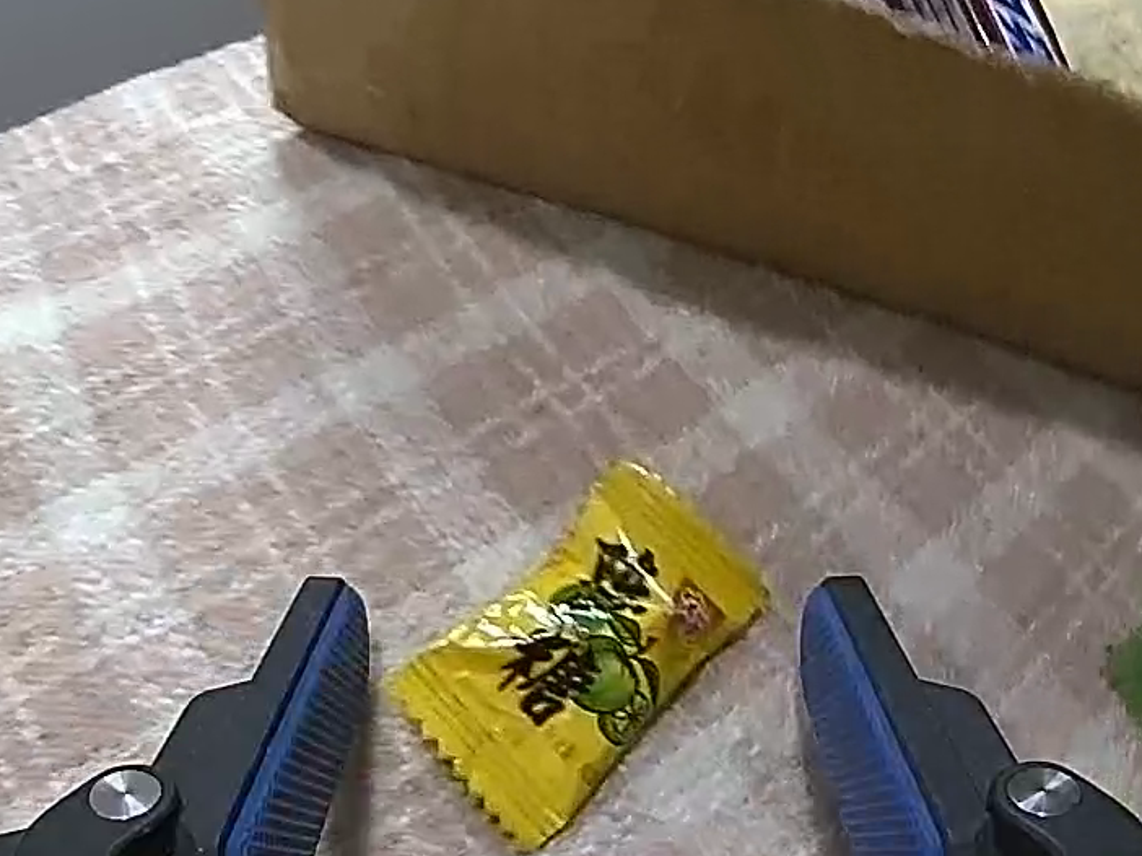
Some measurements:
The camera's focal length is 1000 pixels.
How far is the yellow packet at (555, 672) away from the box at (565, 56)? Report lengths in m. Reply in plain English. Best guess: 0.09 m.
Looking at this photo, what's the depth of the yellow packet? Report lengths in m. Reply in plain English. I'd estimate 0.12 m.
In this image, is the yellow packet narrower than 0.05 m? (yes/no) Yes.
